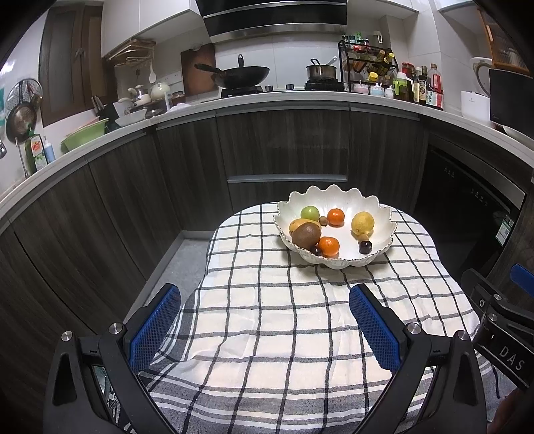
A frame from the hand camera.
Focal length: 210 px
how wide would u say the kiwi located at x=306, y=235 is
[a] 9.4 centimetres [b] 5.9 centimetres [c] 3.7 centimetres [d] 2.4 centimetres
[b]

Using depth, how far is the wok located at x=243, y=75 from the kiwi located at x=306, y=235?
[a] 55.5 centimetres [b] 91.4 centimetres
[b]

Work out how far the lemon located at x=362, y=225 is from the pot located at x=317, y=71.
[a] 41.1 centimetres [b] 191.0 centimetres [c] 411.6 centimetres [d] 88.6 centimetres
[d]

Of the lemon located at x=362, y=225 and the wok located at x=243, y=75, which has the smaller depth?
[a] the wok [b] the lemon
[b]

